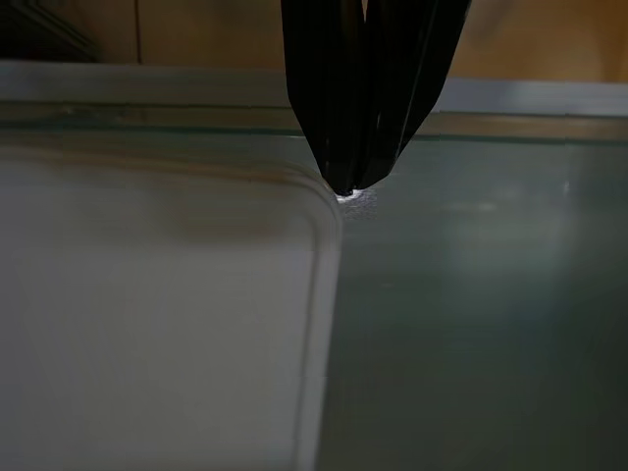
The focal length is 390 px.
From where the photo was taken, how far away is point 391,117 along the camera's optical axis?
7.7 centimetres

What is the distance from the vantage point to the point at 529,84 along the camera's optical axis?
13.9 centimetres

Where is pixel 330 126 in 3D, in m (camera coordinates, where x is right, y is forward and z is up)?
(0.003, 0.077, 0.023)

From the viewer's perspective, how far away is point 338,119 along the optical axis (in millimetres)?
76

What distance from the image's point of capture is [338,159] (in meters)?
0.082

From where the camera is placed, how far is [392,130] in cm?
7.9

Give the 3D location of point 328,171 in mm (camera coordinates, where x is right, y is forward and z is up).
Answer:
(3, 85, 15)

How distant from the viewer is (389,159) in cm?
8.3

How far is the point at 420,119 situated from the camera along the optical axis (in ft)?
0.256

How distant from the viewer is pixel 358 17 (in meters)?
0.065

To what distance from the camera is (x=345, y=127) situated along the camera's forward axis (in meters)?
0.077
